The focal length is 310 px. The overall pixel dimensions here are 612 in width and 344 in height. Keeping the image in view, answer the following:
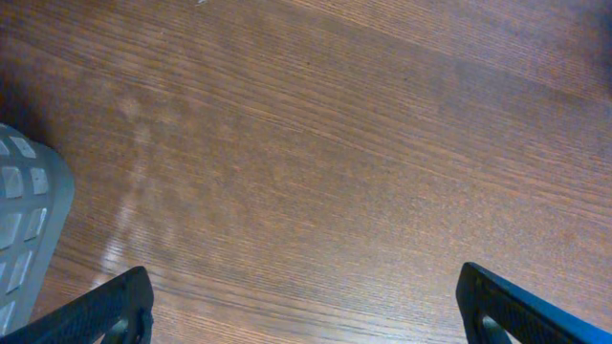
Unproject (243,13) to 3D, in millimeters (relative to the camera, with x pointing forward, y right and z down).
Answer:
(264, -54, -136)

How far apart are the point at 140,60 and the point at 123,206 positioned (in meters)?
0.124

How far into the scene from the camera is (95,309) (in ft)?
0.230

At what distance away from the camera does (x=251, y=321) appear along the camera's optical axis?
10.54 inches

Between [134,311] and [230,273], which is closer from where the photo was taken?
[134,311]

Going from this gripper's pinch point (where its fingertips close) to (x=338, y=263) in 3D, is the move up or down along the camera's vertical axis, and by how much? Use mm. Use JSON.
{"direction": "down", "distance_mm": 45}

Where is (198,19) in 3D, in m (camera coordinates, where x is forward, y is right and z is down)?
(0.262, -0.092, -0.130)

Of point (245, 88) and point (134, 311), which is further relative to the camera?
point (245, 88)

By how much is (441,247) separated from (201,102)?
244 mm

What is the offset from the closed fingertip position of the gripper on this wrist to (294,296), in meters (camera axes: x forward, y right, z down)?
(0.174, -0.010, 0.074)

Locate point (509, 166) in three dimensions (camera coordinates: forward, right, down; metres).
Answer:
(0.278, 0.182, -0.005)

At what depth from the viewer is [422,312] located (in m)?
0.276

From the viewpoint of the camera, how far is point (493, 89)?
0.906 ft

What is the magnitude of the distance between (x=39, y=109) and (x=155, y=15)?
0.406 feet

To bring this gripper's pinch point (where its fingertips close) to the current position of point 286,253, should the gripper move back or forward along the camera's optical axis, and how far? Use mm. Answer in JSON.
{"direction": "forward", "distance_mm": 173}

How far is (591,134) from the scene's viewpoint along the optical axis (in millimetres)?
281

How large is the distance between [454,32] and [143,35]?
0.269m

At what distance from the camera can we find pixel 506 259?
0.279 meters

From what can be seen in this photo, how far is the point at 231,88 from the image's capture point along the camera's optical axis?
26.4cm

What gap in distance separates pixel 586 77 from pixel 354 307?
29.6 cm

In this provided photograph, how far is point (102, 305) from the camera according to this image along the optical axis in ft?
0.238

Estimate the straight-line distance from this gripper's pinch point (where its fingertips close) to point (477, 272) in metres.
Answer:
0.050

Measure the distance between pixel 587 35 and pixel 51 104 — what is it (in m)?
0.474

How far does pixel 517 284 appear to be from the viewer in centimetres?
28.0
